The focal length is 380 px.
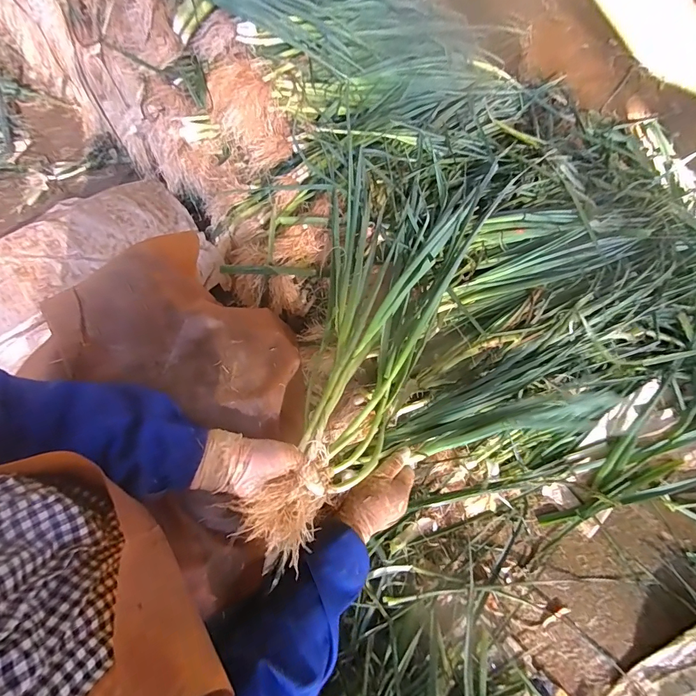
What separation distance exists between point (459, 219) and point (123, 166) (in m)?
0.964

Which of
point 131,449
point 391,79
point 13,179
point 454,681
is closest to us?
point 131,449

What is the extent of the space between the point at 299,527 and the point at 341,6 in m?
1.022

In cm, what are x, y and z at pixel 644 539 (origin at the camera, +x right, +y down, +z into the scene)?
(57.0, 36.8, 73.9)

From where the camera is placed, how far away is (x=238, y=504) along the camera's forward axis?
1.425 ft

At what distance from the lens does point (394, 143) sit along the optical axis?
798 mm

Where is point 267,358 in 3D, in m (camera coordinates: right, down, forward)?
(-0.105, 0.014, 0.502)

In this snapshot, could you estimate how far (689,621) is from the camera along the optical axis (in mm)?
672

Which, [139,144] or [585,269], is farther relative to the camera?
[139,144]

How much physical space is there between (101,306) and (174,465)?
21.9 centimetres

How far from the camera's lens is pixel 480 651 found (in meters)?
0.683

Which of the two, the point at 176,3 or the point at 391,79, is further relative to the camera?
the point at 391,79

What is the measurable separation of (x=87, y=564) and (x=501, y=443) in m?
0.698

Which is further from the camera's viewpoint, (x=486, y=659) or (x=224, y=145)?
(x=224, y=145)

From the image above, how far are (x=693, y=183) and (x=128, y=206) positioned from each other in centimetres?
146.5

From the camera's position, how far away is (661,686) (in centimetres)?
64.8

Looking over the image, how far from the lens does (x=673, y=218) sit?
3.049ft

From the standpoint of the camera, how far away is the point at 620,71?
120.0cm

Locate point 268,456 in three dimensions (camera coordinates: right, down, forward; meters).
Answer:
(-0.090, 0.123, 0.438)

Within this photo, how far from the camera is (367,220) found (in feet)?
2.288

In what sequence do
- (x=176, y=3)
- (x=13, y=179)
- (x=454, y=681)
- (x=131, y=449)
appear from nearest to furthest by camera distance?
1. (x=131, y=449)
2. (x=454, y=681)
3. (x=176, y=3)
4. (x=13, y=179)

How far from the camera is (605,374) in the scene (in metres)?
0.798

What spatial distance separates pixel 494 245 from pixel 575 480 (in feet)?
1.628
